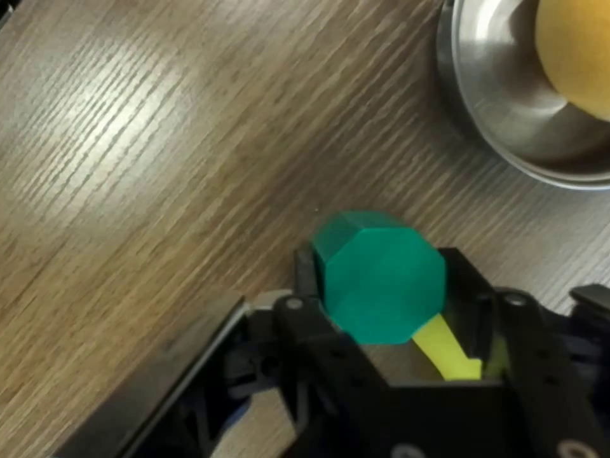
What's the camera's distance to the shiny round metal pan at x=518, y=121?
roughly 18.3 cm

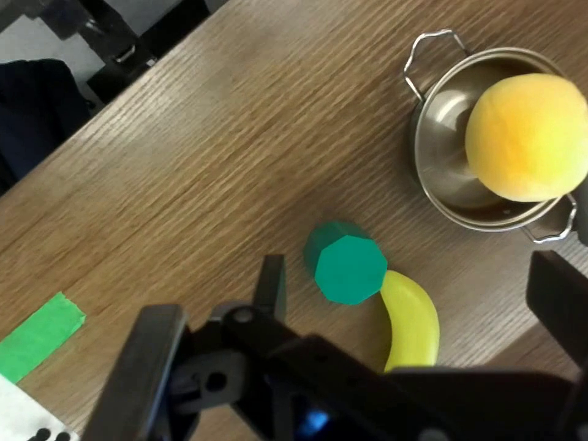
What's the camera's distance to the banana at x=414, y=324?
roughly 27.3 cm

